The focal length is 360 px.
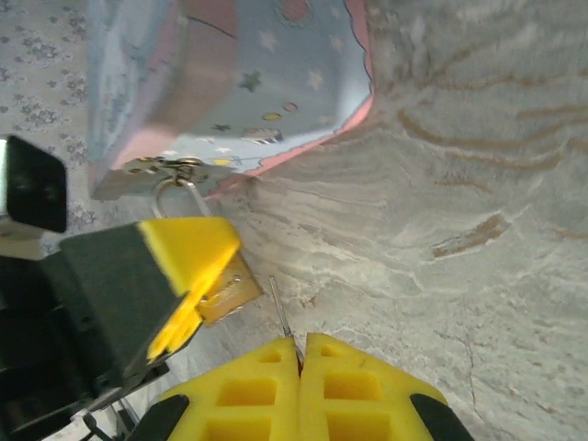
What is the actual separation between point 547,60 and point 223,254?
0.127 metres

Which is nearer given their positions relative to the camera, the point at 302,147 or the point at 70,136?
the point at 302,147

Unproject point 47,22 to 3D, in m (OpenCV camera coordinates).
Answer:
(-0.437, -0.350, 0.626)

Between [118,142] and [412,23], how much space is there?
0.401ft

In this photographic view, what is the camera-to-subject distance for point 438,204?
0.370 feet

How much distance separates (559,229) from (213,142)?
0.117 m

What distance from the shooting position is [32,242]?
0.175 metres

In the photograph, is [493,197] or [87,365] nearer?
[493,197]

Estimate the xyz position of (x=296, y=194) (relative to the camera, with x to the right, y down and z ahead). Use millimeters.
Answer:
(0, -13, 173)

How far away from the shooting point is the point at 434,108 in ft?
0.375

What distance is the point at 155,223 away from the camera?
14.4 cm

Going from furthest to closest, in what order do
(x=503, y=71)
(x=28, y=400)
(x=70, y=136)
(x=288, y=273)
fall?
(x=70, y=136), (x=288, y=273), (x=28, y=400), (x=503, y=71)

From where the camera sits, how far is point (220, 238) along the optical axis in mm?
157

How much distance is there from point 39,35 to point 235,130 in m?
0.704

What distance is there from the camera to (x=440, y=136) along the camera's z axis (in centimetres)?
11.2

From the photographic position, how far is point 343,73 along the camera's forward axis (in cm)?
12.2

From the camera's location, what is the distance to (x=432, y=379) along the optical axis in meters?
0.114
